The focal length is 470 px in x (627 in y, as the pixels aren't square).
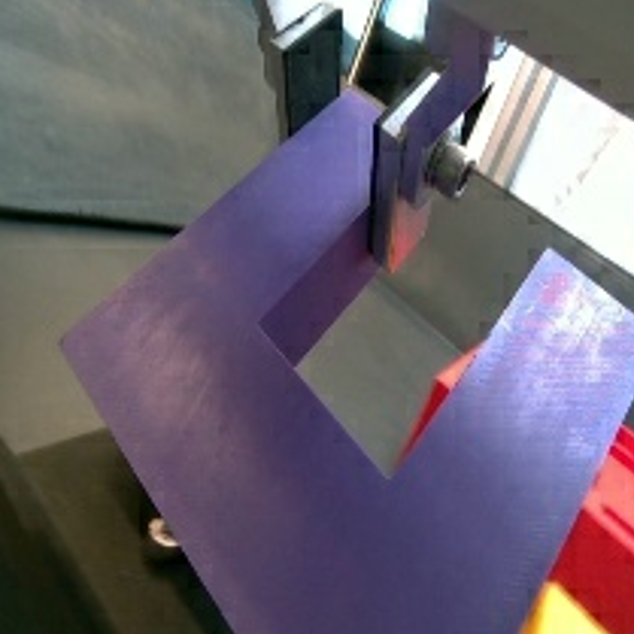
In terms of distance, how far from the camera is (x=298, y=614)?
12.5 cm

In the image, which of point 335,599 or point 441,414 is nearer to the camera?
point 335,599

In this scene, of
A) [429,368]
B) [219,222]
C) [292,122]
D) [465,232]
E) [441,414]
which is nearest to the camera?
[441,414]

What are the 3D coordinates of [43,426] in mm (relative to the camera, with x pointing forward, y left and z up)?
(183, 104, -31)

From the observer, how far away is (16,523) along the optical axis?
10.7 cm

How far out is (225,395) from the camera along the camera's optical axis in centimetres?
15.2

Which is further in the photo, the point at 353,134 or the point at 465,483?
the point at 353,134

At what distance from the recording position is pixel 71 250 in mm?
285

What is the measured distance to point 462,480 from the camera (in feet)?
0.45

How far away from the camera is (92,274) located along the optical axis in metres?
0.28

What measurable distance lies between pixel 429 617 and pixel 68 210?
0.28 metres

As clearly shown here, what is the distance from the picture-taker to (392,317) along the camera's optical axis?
0.52 metres

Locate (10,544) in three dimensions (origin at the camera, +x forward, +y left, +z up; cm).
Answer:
(10.5, 6.7, -3.7)

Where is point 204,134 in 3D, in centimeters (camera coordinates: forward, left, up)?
(42.6, 10.1, 12.4)

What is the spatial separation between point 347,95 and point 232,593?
0.521 feet

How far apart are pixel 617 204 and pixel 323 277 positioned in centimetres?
52.5

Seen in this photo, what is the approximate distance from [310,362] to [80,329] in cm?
19.1

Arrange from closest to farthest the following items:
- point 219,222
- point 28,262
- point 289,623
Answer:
point 289,623
point 219,222
point 28,262

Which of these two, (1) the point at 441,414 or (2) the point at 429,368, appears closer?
(1) the point at 441,414

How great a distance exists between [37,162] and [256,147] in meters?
0.24

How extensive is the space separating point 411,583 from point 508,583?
0.085ft

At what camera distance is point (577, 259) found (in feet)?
1.65

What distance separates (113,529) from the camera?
0.16 meters
